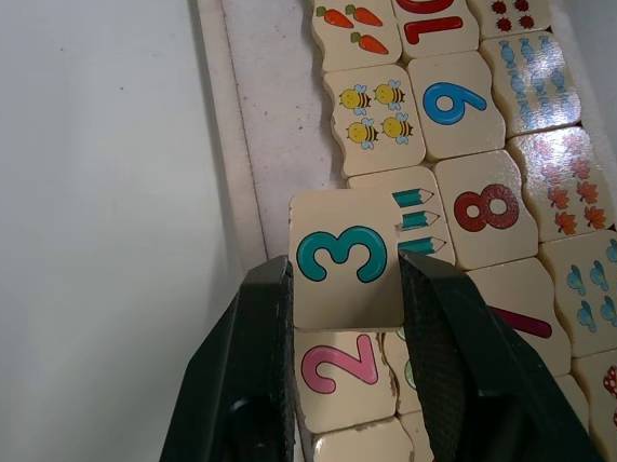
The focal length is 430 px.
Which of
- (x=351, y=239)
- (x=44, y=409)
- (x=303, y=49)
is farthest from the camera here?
(x=303, y=49)

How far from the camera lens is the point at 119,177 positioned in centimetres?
13.1

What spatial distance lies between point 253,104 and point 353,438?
0.106 meters

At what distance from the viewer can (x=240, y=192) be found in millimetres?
131

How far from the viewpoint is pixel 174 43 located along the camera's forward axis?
5.46 inches

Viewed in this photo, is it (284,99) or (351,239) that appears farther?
(284,99)

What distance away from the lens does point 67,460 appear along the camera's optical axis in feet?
0.385

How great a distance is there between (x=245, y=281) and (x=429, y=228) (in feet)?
0.231

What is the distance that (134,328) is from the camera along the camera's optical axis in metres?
0.124

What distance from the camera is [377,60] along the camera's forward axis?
139 millimetres

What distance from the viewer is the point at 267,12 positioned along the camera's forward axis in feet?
0.465

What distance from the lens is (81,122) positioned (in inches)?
5.22

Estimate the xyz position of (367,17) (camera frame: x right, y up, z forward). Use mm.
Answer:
(20, 72, 141)

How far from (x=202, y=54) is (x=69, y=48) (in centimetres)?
4.3

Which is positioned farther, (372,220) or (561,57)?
(561,57)

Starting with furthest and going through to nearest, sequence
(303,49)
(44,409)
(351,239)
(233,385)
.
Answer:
(303,49) → (44,409) → (351,239) → (233,385)

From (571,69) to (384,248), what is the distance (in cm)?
10.8

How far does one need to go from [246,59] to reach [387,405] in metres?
0.116

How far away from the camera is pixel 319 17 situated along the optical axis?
0.458 ft

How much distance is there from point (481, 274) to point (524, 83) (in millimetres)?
67

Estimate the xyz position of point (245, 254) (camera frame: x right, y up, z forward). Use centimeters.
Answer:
(-1.9, -0.7, 12.9)

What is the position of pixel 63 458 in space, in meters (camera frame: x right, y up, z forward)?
(-0.068, -0.063, 0.118)

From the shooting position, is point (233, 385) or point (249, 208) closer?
point (233, 385)
